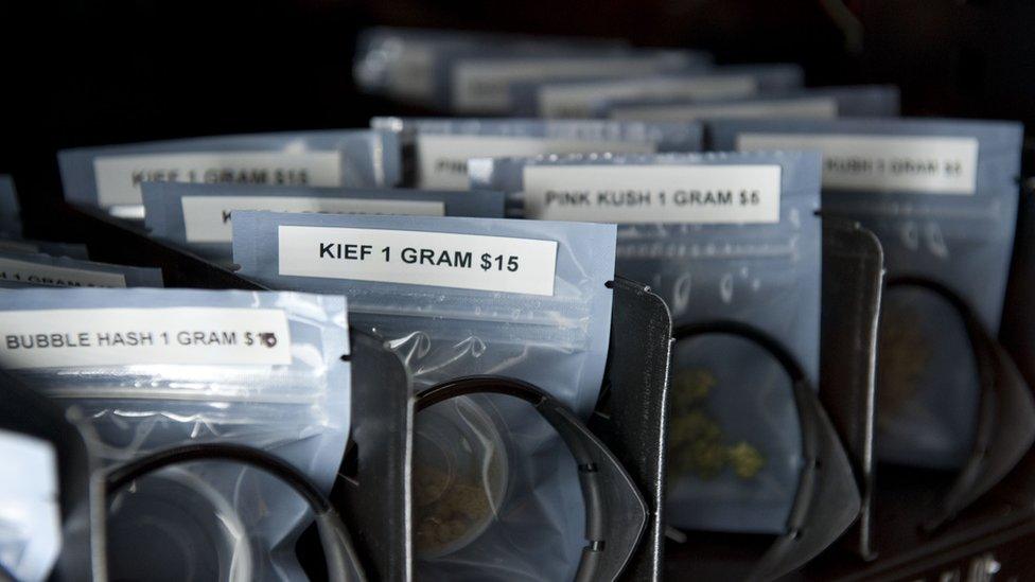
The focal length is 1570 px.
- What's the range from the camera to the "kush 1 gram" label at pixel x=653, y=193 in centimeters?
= 37.2
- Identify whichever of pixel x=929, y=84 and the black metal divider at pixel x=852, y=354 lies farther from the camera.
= pixel x=929, y=84
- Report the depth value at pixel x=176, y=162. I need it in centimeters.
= 40.7
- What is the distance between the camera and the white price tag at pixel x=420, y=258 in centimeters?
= 33.3
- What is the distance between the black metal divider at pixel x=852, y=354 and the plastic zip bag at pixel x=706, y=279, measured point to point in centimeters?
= 3.9
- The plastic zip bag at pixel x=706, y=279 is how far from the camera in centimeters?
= 38.1
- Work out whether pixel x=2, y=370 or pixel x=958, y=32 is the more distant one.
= pixel x=958, y=32
